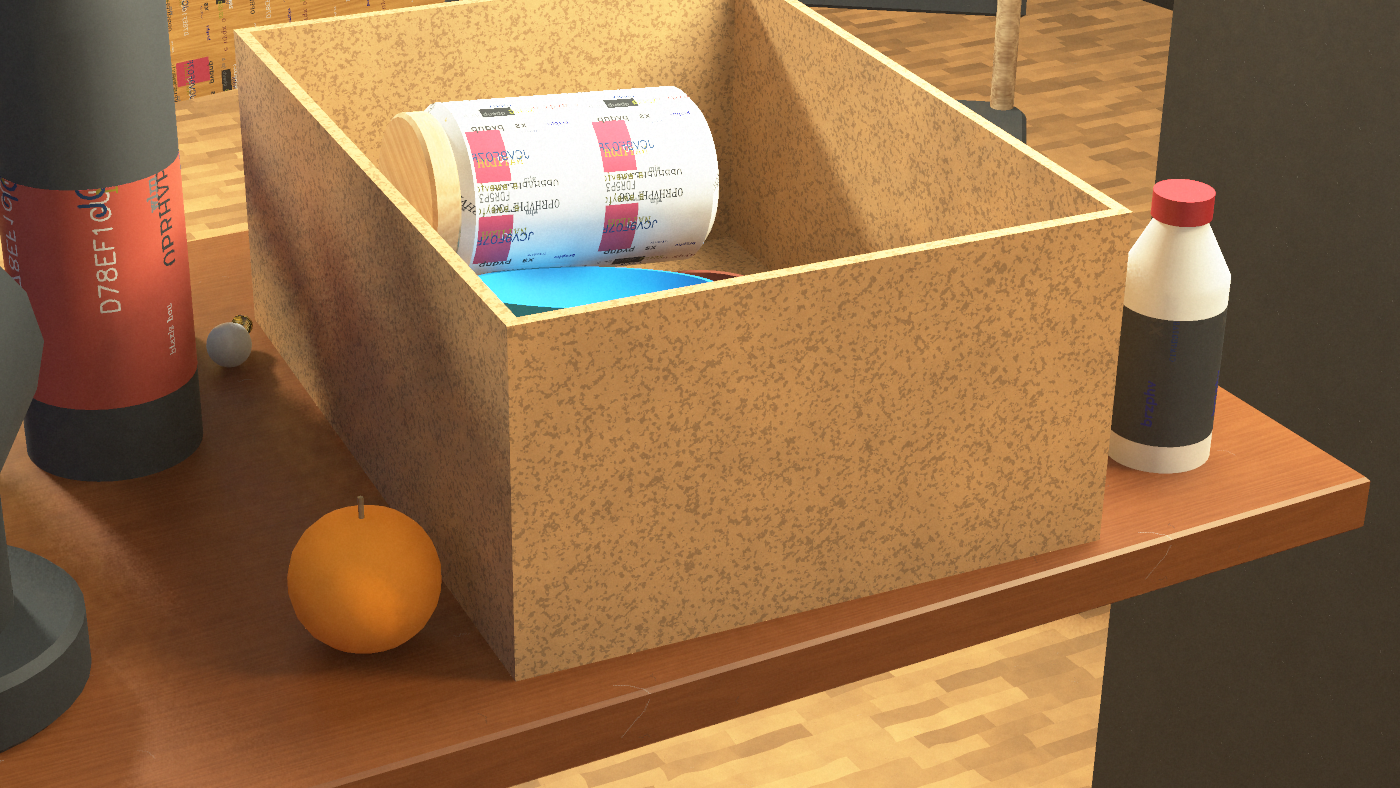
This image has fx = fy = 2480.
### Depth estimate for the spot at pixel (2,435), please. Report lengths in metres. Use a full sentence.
The camera is separated from the spot at pixel (2,435) by 0.980 m.

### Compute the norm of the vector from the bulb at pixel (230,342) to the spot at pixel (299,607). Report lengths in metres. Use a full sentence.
The 3D distance between the bulb at pixel (230,342) and the spot at pixel (299,607) comes to 0.293 m.

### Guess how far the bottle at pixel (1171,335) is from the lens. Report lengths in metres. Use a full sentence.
In camera coordinates, the bottle at pixel (1171,335) has a depth of 1.214 m.

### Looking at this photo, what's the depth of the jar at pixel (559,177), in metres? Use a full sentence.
Seen from the camera, the jar at pixel (559,177) lies at a depth of 1.205 m.

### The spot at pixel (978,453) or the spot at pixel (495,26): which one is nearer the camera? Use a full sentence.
Of the spot at pixel (978,453) and the spot at pixel (495,26), nearest the camera position is the spot at pixel (978,453).

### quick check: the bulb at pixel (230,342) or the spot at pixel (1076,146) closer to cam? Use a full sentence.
Between the spot at pixel (1076,146) and the bulb at pixel (230,342), the nearer to the camera turns out to be the bulb at pixel (230,342).

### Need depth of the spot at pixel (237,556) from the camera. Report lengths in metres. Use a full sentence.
The z-distance from the camera to the spot at pixel (237,556) is 1.164 m.

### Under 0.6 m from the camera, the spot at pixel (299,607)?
No

